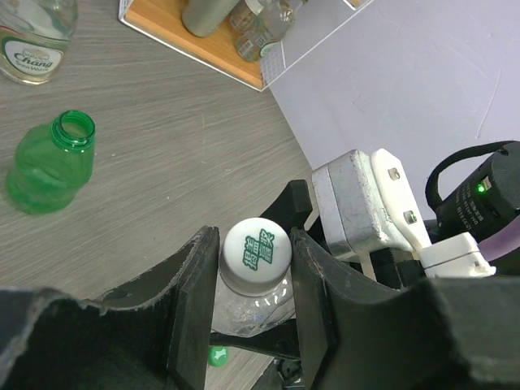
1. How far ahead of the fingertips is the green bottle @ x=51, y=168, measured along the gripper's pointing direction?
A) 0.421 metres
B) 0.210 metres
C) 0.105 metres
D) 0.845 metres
C) 0.105 metres
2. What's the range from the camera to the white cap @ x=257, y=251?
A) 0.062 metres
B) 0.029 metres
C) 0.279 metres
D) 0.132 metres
D) 0.132 metres
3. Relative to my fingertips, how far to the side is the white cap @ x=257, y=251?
Right 0.002 metres.
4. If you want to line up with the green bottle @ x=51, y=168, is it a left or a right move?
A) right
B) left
B) left
